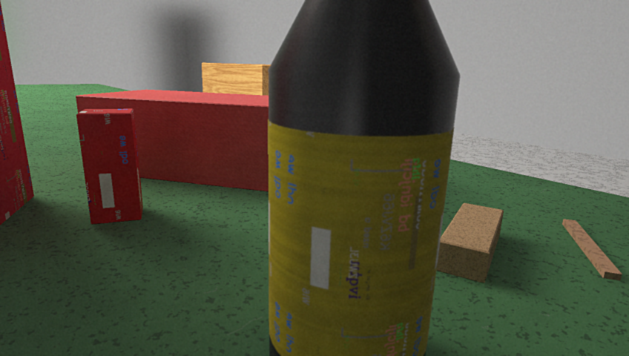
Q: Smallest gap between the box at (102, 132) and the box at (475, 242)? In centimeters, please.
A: 20.2
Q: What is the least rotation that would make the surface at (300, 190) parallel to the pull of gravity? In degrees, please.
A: 0
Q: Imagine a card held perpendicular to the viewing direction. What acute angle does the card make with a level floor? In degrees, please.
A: 74
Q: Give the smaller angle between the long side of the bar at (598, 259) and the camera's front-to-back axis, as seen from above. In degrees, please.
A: 17
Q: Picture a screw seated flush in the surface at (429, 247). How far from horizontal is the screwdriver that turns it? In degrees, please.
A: 0
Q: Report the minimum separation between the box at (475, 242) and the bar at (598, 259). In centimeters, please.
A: 4.9
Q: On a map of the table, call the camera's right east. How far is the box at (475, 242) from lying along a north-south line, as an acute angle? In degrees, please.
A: 29
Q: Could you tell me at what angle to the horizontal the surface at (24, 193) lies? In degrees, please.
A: 90
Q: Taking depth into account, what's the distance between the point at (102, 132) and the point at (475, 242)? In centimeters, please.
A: 24.1
